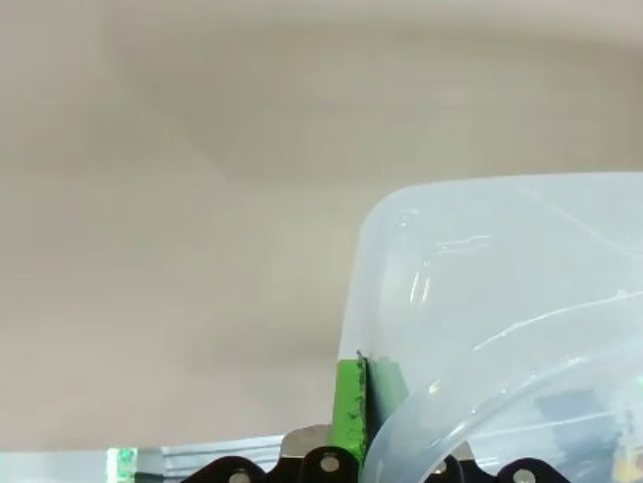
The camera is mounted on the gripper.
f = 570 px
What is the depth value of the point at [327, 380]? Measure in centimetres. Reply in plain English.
From the viewpoint of this photo, the point at [327, 380] is 41.2 centimetres away.

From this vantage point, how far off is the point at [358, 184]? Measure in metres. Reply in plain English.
Relative to the camera, the point at [358, 184] sits at a depth of 0.328 metres.

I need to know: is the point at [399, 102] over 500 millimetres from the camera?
No.

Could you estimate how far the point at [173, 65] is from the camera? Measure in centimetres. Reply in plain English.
The point at [173, 65] lies at roughly 27.1 centimetres from the camera.

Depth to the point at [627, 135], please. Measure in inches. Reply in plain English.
Along the camera's viewing axis, the point at [627, 135] is 13.5 inches out.

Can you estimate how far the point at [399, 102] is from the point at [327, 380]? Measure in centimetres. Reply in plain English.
The segment joining the point at [327, 380] and the point at [399, 102] has a length of 21.1 centimetres.

